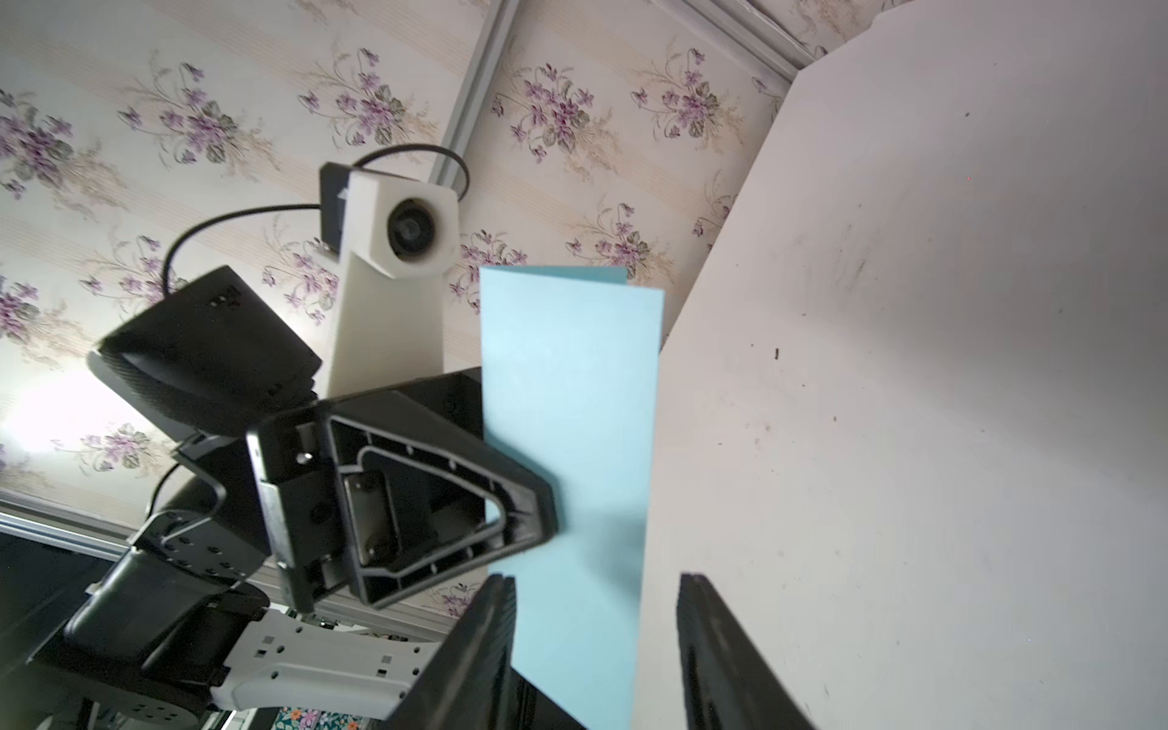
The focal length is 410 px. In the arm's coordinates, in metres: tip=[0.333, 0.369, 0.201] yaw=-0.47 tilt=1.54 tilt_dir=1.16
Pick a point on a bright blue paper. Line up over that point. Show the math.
Bright blue paper: pixel (569, 333)
Going straight down, the gripper lands: below the image
Offset right in the image ≈ 0.037 m
Offset up in the image ≈ 0.038 m
Image right, in the arm's axes = (cos(yaw), sin(yaw)) = (cos(-0.47), sin(-0.47)) = (0.892, -0.453)
Image up, in the arm's axes = (-sin(yaw), cos(yaw)) = (0.453, 0.892)
Move = offset right × image right + offset up × image up = 0.037 × (0.892, -0.453) + 0.038 × (0.453, 0.892) = (0.050, 0.017) m
Target = tip + move = (0.333, 0.369) + (0.050, 0.017) = (0.383, 0.386) m
Distance to move = √(0.050² + 0.017²) = 0.053 m
Lined up before the move (within 0.02 m)? 0.053 ≥ 0.02, so no
